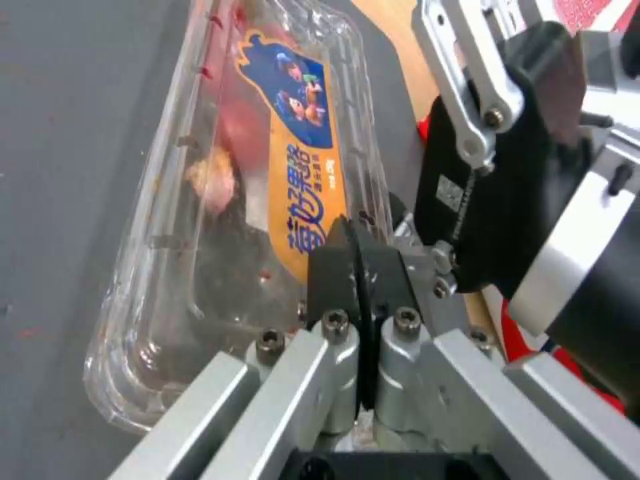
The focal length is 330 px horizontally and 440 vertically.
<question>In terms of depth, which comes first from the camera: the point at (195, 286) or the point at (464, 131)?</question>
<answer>The point at (464, 131) is closest.</answer>
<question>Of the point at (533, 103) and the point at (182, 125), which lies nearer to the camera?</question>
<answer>The closer one is the point at (533, 103).</answer>
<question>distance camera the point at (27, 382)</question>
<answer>I'd estimate 9.4 centimeters.</answer>
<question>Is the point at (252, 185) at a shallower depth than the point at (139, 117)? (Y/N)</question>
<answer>N.</answer>
